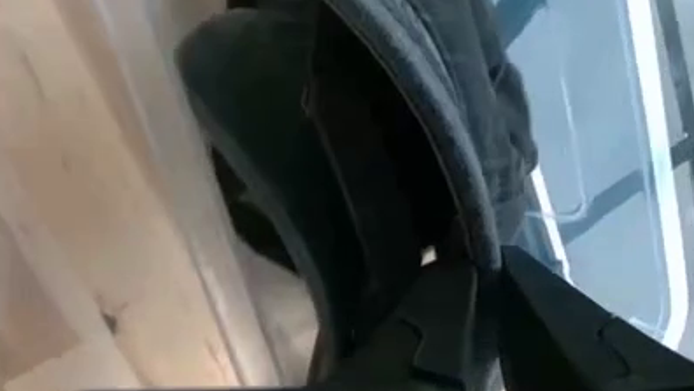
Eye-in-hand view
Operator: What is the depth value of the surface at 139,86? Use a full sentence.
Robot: Relative to the camera, the surface at 139,86 sits at a depth of 31.3 centimetres.
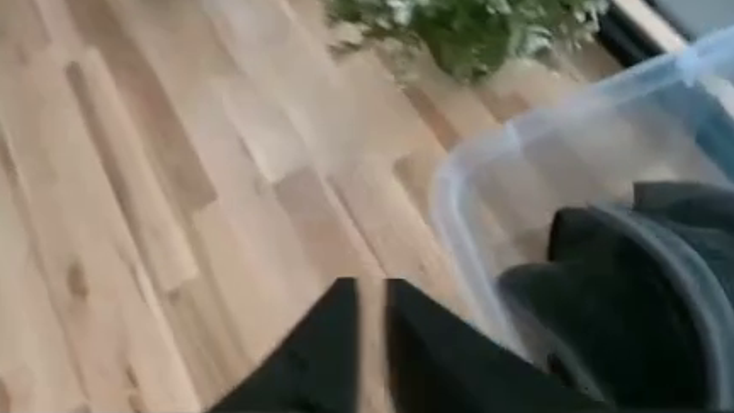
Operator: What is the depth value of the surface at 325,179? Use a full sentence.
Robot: Relative to the camera, the surface at 325,179 sits at a depth of 46.8 centimetres.
